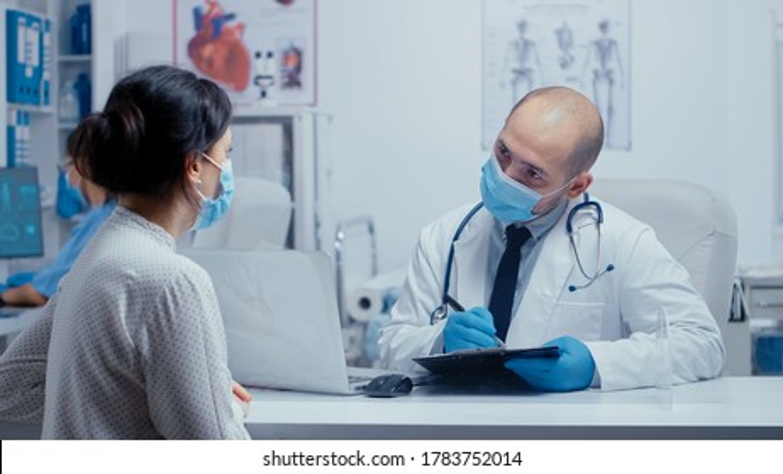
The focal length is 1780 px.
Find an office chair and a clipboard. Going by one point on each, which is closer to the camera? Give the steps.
Office chair: pixel (690, 244), depth ~ 323.6 cm
Clipboard: pixel (480, 361), depth ~ 271.4 cm
Depths: 271.4 < 323.6
Answer: clipboard
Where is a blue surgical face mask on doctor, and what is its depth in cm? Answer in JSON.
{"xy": [509, 195], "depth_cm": 307.5}
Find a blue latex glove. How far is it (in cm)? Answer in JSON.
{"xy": [558, 368], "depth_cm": 276.5}
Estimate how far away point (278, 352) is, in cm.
278.6
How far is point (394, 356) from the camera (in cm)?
308.4
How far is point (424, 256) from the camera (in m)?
3.231
